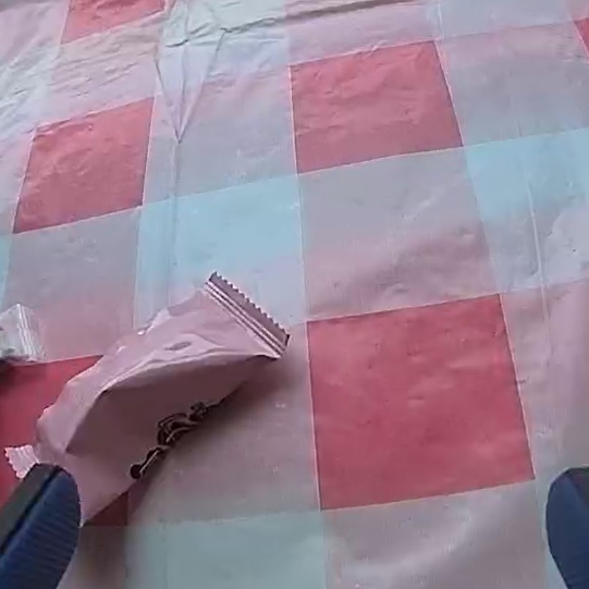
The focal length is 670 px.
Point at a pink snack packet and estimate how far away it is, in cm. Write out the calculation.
Location: (113, 421)
Opposite edges: (115, 345), (189, 429)
Size in pixels = √((189 − 115)² + (429 − 345)²) = 112 px
Physical size ≈ 3.1 cm
Depth = focal length × physical size ÷ size in pixels = 670 × 3.1 ÷ 112 = 18.5 cm
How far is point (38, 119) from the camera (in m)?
0.267
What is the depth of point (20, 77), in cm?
28.5
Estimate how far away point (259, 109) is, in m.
0.239
